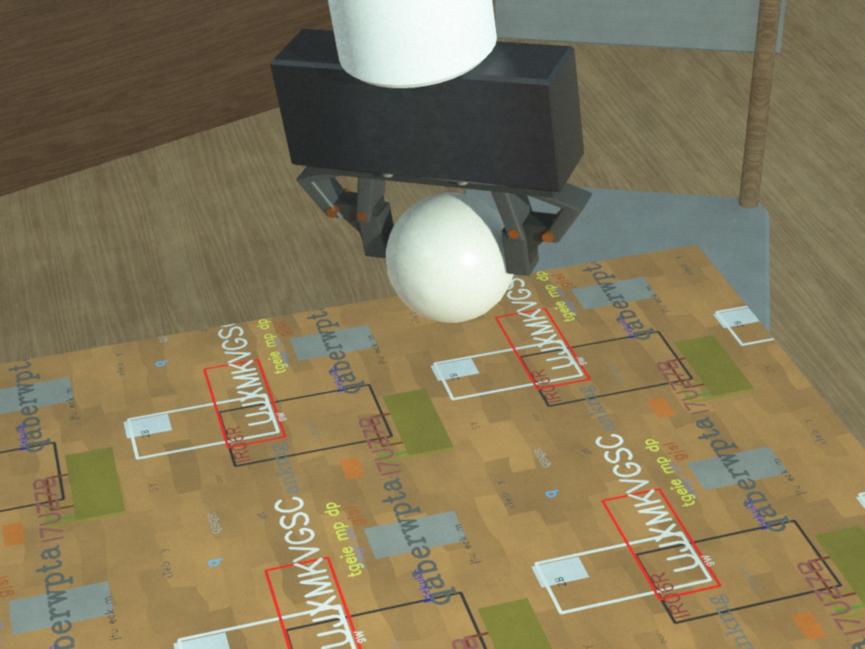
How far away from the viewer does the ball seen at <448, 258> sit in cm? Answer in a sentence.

In this image, the depth of the ball seen at <448, 258> is roughly 69.2 centimetres.

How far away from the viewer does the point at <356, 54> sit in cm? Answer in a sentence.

In this image, the depth of the point at <356, 54> is roughly 63.7 centimetres.

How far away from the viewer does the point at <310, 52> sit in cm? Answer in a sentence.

In this image, the depth of the point at <310, 52> is roughly 67.5 centimetres.

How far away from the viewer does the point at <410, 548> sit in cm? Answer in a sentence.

In this image, the depth of the point at <410, 548> is roughly 104.8 centimetres.

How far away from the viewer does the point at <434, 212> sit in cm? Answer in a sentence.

In this image, the depth of the point at <434, 212> is roughly 70.0 centimetres.

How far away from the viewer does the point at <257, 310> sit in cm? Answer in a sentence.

In this image, the depth of the point at <257, 310> is roughly 297.1 centimetres.

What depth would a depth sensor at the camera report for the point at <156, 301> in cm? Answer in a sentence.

The distance from the camera to the point at <156, 301> comes out to 300.1 centimetres.

